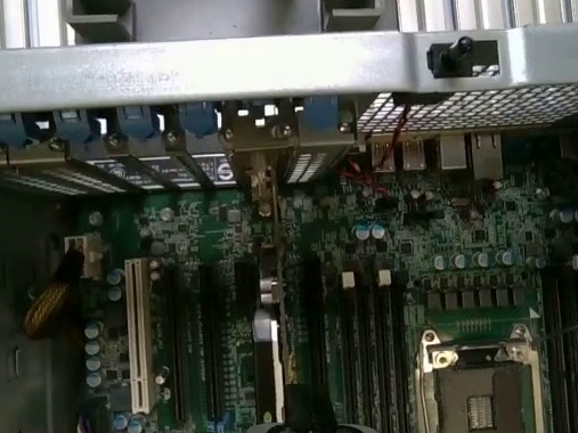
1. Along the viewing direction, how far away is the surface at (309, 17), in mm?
294 millimeters
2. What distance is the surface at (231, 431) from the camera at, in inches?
10.1 inches
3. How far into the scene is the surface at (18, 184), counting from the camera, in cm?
18.6 centimeters
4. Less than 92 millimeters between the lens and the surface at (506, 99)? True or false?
False
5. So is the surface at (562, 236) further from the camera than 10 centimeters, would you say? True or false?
True
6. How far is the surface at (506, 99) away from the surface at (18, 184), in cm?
20.7 centimeters
